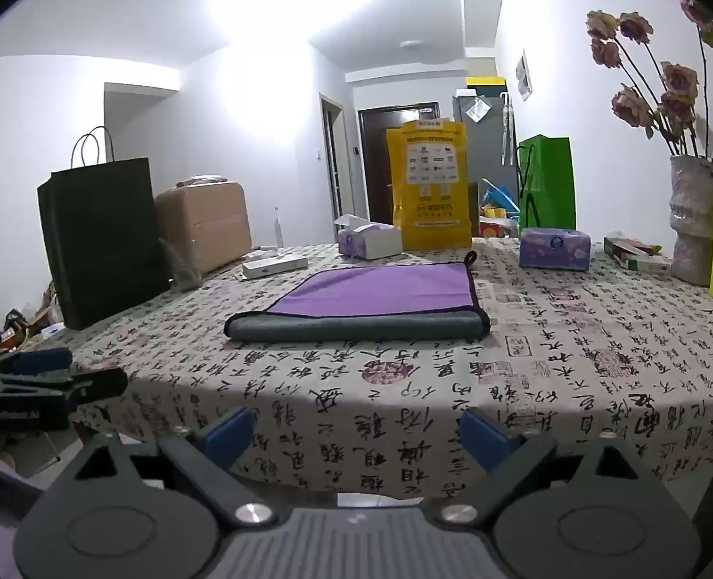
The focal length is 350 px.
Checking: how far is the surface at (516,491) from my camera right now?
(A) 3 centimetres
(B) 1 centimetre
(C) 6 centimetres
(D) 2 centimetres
(C)
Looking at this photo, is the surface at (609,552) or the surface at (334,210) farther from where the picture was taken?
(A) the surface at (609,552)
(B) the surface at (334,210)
(B)
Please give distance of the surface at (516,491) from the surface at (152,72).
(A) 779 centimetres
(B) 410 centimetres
(B)
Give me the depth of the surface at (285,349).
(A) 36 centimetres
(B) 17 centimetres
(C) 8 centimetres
(A)
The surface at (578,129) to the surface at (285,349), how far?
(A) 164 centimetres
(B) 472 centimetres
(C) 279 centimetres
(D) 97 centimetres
(A)
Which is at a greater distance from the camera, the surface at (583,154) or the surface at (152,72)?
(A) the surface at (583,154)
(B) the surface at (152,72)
(B)
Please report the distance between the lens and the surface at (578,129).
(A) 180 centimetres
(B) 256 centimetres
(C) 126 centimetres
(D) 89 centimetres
(C)
